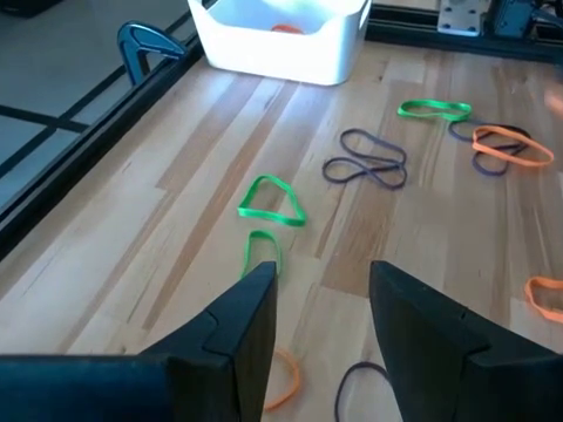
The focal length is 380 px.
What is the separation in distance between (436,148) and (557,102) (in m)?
0.162

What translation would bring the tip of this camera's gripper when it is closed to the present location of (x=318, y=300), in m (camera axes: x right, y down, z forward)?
(0.012, 0.041, 0.149)

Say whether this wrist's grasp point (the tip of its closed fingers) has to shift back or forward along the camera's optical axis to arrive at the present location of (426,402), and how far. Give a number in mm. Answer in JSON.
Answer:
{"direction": "back", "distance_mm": 38}

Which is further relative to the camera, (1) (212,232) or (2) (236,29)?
(2) (236,29)

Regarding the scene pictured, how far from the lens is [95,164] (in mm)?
361

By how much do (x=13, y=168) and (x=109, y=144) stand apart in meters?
1.651

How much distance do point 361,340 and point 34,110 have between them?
225.2cm

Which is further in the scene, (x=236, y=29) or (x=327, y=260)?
(x=236, y=29)

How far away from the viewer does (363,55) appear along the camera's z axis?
0.474 m

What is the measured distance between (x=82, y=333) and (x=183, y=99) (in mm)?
271

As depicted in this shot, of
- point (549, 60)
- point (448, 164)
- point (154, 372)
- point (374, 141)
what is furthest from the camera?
point (549, 60)

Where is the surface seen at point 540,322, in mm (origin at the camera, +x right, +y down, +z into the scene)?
(168, 73, 238)

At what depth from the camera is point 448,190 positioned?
318 mm

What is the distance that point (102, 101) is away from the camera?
2001mm

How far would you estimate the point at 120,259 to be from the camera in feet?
0.947

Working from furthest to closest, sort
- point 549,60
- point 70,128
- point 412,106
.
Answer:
point 70,128, point 549,60, point 412,106

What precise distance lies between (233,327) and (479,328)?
0.141 feet

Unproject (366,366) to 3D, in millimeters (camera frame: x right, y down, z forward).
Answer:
(52, 94, 227)

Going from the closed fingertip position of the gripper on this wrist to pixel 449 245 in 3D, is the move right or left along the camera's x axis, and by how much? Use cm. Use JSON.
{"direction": "right", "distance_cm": 11.3}

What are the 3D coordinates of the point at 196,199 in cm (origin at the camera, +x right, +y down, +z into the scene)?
(-7.2, -0.9, 32.6)

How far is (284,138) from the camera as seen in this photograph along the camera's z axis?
0.374 m

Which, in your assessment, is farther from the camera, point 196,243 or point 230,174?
point 230,174

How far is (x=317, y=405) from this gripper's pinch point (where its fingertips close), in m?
0.140

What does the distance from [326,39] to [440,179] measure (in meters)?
0.184

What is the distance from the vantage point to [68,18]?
2736 millimetres

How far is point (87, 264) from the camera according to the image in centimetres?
28.8

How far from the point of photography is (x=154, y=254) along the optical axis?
0.953 feet
